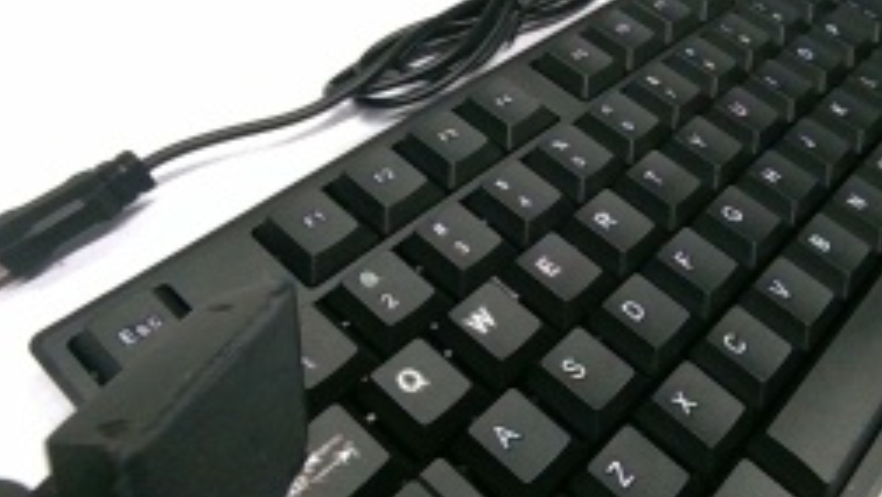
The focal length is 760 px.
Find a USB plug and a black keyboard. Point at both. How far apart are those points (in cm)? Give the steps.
USB plug: pixel (36, 229), depth ≈ 15.6 cm
Black keyboard: pixel (610, 264), depth ≈ 15.9 cm
Offset across the image ≈ 11.9 cm
Depth offset = 15.9 - 15.6 = 0.3 cm
Total distance = sqrt(offset across the image^2 + depth offset^2) = sqrt(11.9^2 + 0.3^2) = 11.9 cm
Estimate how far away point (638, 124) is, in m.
0.18
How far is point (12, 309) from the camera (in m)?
0.15
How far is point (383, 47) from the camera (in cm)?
21.6
